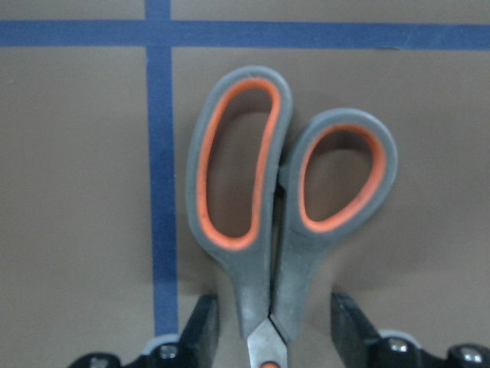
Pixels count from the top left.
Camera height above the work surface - 0.145 m.
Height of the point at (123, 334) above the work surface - 0.000 m.
